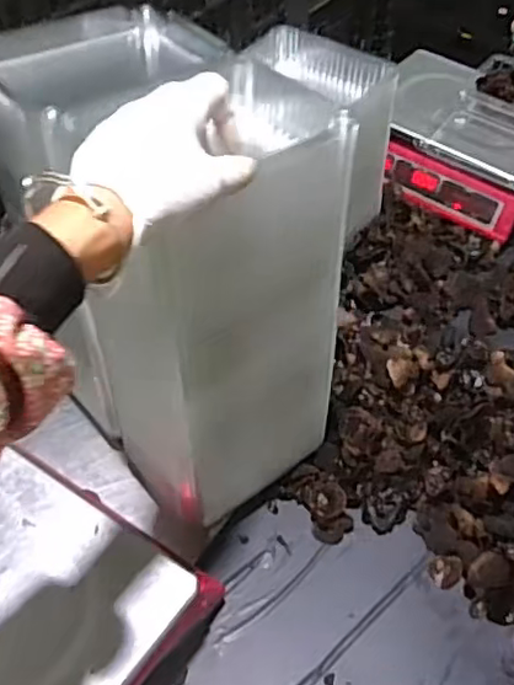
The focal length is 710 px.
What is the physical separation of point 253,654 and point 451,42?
217.8cm

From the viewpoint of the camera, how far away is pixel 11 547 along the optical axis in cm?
58.0

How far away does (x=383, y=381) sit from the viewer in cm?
75.5

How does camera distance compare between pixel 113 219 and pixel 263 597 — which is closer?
pixel 113 219

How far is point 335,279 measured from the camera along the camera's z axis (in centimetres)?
57.0

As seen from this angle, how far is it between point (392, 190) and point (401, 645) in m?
0.622

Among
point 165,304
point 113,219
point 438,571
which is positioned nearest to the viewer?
point 113,219

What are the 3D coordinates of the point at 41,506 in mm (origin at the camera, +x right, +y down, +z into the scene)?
(-179, 137, 602)

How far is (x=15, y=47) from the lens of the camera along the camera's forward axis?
58.6 cm

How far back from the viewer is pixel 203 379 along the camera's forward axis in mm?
547

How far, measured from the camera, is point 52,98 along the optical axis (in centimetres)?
60.3

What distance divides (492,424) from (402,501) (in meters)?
0.119

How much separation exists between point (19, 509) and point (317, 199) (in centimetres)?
35.1

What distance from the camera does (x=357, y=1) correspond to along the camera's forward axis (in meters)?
1.166

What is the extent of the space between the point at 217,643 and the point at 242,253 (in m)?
0.358

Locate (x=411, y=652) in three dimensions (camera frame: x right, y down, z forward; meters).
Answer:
(0.139, 0.278, 0.623)

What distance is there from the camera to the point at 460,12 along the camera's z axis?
7.266 ft

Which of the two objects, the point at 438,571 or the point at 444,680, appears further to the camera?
the point at 438,571

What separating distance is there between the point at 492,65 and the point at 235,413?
73.2cm

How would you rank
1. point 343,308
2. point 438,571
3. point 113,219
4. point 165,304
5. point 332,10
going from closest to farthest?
point 113,219 → point 165,304 → point 438,571 → point 343,308 → point 332,10

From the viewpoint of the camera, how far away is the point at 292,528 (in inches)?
27.78

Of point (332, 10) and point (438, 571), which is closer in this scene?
point (438, 571)

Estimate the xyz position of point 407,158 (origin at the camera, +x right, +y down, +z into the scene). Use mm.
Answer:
(213, -260, 992)
